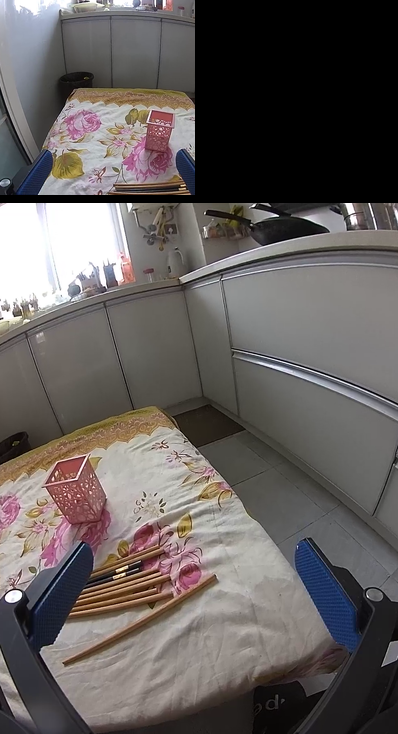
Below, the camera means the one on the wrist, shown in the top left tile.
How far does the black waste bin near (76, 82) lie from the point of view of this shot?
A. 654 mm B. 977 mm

B

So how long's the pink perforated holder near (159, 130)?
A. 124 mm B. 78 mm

A

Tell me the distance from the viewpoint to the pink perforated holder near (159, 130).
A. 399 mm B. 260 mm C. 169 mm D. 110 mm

A

